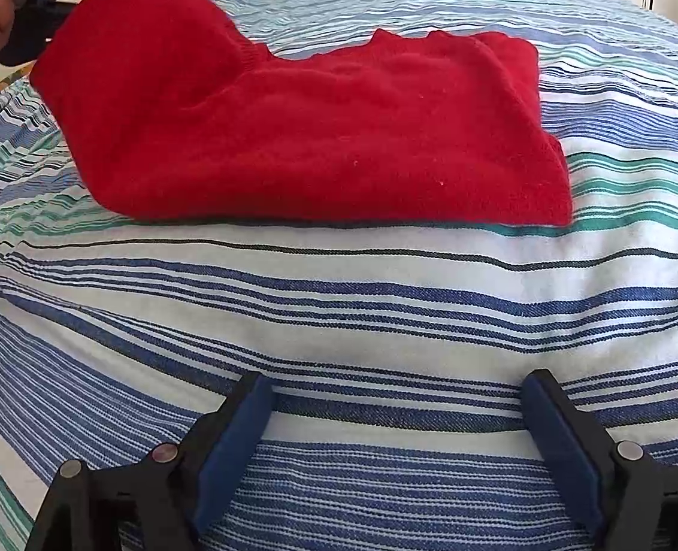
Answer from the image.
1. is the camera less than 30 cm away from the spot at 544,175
Yes.
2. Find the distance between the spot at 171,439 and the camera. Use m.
Roughly 0.09 m.
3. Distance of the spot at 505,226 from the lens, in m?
Roughly 0.11 m.
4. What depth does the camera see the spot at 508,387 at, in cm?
Roughly 8 cm.
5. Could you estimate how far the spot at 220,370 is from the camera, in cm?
Roughly 10 cm.
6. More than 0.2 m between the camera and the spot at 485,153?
No.
